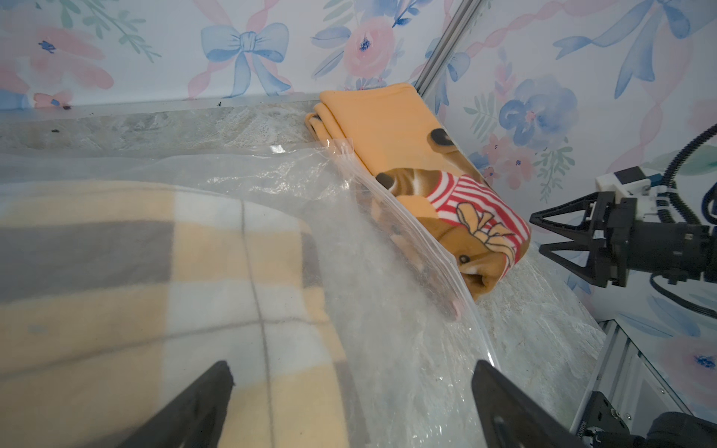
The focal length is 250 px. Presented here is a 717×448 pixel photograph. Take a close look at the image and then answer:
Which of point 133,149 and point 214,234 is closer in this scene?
point 214,234

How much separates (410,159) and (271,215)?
0.313 meters

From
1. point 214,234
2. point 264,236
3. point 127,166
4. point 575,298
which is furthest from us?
point 575,298

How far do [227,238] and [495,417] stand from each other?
0.718ft

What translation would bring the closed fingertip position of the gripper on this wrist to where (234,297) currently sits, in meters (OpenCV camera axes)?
(-0.089, -0.002, 0.091)

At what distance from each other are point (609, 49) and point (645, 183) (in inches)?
11.69

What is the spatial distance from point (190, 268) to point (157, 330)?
4.5 cm

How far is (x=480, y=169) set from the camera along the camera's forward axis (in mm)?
710

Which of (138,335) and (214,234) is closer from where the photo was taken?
(138,335)

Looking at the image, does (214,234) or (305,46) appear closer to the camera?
(214,234)

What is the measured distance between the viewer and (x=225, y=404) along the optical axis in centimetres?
9.1

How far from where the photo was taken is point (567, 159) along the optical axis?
21.68 inches

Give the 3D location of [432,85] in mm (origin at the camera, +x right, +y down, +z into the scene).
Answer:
(236, -401, 751)

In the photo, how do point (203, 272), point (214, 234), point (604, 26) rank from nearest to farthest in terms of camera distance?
1. point (203, 272)
2. point (214, 234)
3. point (604, 26)

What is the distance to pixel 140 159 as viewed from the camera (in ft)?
1.089

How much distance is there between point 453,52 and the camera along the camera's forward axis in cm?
67.6

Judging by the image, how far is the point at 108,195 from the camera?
0.197 meters

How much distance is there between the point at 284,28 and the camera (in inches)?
16.81

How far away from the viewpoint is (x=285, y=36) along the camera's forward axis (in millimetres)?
438

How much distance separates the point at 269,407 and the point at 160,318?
0.085m

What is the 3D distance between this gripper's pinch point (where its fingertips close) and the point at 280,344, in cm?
10.5

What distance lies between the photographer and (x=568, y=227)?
34.9 cm

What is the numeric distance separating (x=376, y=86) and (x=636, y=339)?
0.808 metres

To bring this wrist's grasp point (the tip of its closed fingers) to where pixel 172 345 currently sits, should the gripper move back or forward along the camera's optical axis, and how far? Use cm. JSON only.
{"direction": "forward", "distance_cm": 5.4}

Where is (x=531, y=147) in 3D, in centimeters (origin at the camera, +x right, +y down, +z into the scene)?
(42.5, -18.0, 59.7)

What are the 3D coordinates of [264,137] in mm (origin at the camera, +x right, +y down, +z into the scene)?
(-152, -144, 429)

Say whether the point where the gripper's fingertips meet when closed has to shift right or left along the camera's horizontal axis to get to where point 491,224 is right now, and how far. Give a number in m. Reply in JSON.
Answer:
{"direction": "right", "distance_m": 0.231}
